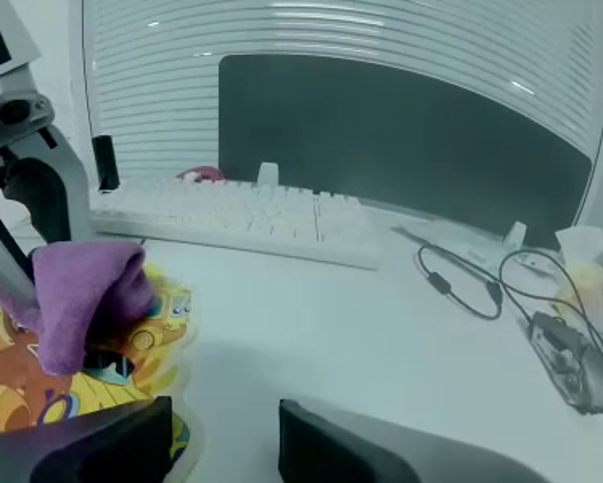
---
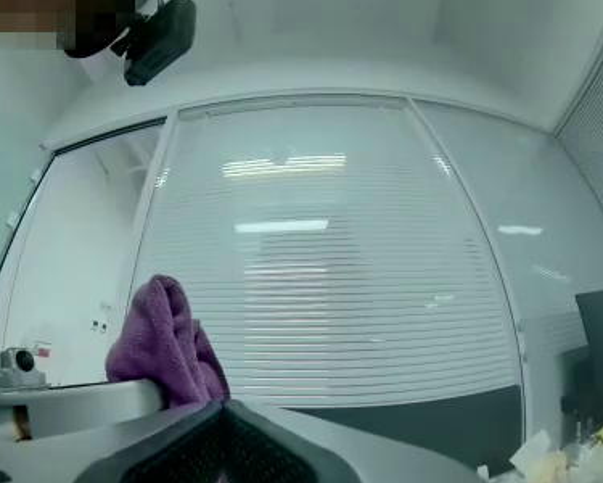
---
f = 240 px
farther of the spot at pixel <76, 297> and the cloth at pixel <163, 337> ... spot at pixel <76, 297>
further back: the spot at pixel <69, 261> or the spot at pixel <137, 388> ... spot at pixel <69, 261>
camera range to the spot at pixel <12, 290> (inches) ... 31
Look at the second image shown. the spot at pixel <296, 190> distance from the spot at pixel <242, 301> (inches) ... 18
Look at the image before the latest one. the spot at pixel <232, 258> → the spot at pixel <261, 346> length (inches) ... 5
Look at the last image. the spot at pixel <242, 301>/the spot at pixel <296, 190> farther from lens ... spot at pixel <296, 190>
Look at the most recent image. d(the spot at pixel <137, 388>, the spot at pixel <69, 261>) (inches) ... 83
